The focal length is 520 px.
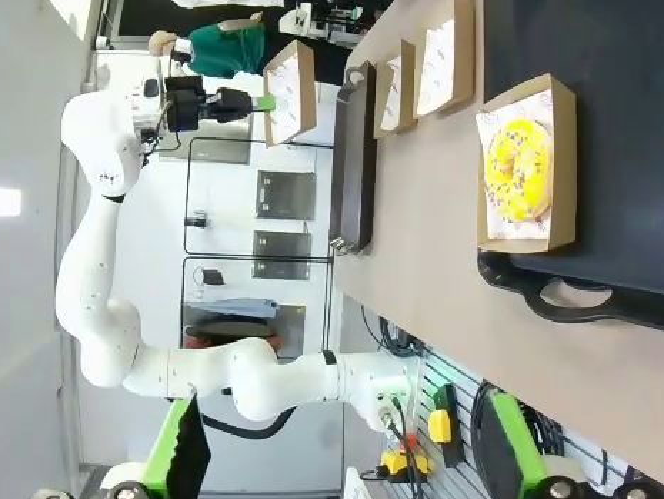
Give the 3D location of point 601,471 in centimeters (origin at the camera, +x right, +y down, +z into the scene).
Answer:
(31.6, 25.7, 51.0)

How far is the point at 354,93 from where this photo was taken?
115.3cm

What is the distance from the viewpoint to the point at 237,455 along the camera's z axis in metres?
4.341

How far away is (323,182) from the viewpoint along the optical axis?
4.547 metres

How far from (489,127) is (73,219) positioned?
4.091m

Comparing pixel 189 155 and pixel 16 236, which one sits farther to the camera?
pixel 189 155

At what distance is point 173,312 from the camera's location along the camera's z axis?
4251 mm

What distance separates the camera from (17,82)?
104.88 inches

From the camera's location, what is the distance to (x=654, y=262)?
1.005 feet

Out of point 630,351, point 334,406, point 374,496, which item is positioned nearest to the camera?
point 630,351

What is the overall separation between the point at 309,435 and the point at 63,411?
2182mm

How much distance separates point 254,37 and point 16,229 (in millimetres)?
1903

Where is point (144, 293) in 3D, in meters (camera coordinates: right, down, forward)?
(-1.584, 0.370, 4.187)

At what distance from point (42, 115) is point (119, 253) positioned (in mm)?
1400

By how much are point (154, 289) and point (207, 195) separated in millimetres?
920

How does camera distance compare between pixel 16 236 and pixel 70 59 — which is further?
pixel 70 59

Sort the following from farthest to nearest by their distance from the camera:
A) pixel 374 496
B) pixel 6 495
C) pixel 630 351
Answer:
pixel 6 495 → pixel 374 496 → pixel 630 351

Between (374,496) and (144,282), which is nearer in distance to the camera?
(374,496)

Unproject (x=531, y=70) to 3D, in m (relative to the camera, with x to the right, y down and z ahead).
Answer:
(0.195, -0.175, 0.461)

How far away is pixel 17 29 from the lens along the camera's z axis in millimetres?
2503

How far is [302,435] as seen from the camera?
447.8 centimetres

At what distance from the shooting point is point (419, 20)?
784 millimetres

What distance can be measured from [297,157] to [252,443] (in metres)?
2.568
